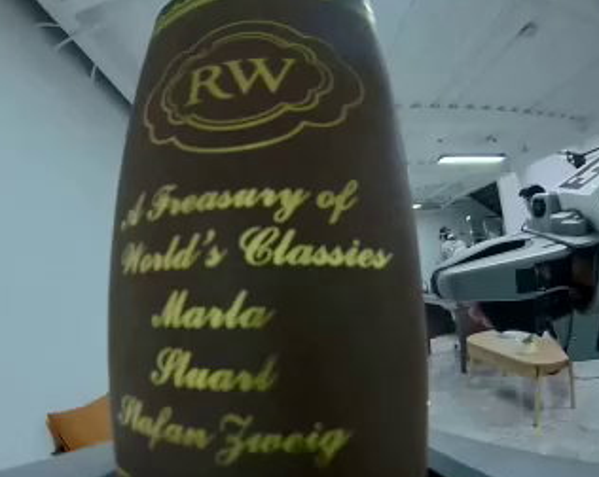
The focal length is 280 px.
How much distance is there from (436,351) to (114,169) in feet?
11.619

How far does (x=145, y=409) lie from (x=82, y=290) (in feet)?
5.060

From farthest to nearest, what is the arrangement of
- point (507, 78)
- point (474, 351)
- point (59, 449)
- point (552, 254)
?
1. point (507, 78)
2. point (474, 351)
3. point (59, 449)
4. point (552, 254)

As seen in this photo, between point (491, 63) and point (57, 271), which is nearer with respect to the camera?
point (57, 271)

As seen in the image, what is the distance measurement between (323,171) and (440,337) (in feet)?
11.867

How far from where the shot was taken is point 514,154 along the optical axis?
12.928ft

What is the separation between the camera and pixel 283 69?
0.221ft

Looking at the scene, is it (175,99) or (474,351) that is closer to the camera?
(175,99)

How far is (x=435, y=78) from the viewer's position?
7.811ft

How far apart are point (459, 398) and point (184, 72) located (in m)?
2.517

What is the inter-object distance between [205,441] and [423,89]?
3.130 m

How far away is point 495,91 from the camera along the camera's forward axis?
2.536m

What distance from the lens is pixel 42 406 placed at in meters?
0.736

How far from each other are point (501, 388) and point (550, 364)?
781 millimetres

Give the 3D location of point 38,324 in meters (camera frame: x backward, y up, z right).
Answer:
(-0.855, -0.306, -1.037)

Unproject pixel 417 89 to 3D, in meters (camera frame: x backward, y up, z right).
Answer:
(-2.533, 1.432, 1.111)

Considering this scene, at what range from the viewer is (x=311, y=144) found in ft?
0.207

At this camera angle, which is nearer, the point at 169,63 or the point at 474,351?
the point at 169,63

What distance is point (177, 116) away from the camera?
66 millimetres

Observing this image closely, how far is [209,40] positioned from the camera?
71 millimetres

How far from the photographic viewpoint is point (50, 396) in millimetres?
791

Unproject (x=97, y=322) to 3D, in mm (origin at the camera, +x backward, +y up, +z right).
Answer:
(-1238, -406, -1043)

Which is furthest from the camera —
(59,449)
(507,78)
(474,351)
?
(507,78)
